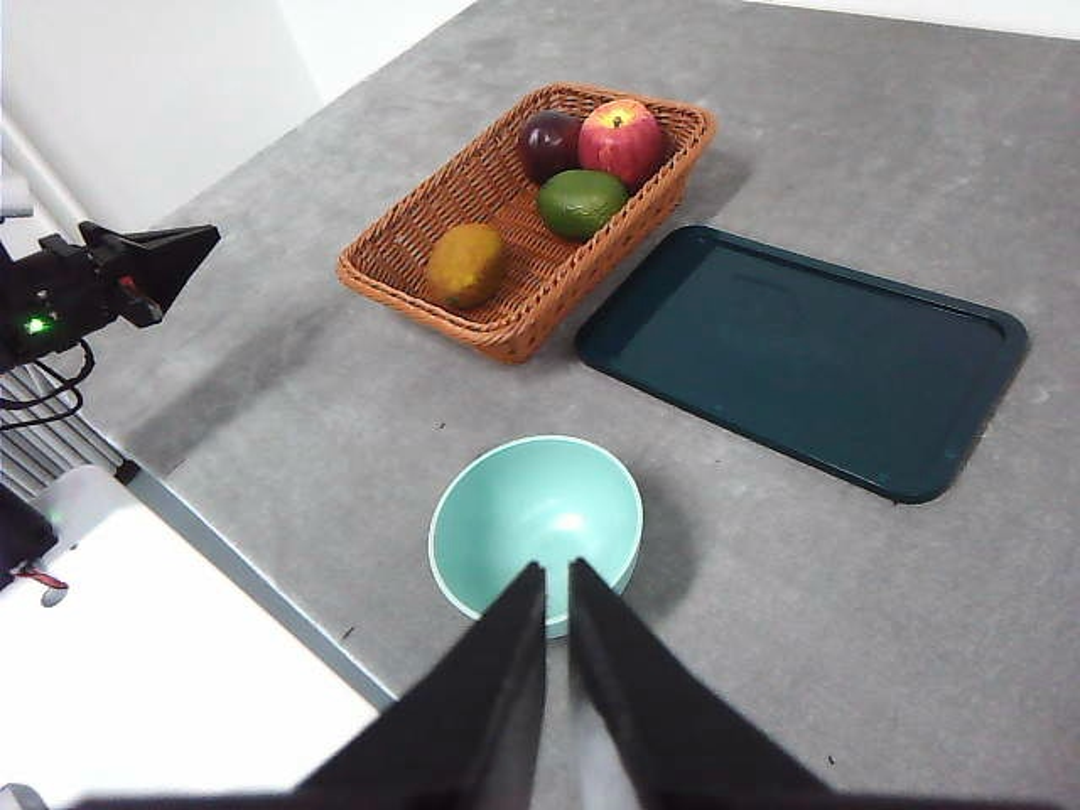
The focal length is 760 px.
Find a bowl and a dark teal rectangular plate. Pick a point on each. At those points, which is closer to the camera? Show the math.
Bowl: at (537, 522), depth ≈ 46.5 cm
Dark teal rectangular plate: at (802, 355), depth ≈ 51.3 cm
Comparison: 46.5 < 51.3
Closer: bowl
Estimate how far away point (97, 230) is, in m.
0.514
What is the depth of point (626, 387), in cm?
53.3
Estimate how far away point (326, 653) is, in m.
0.457
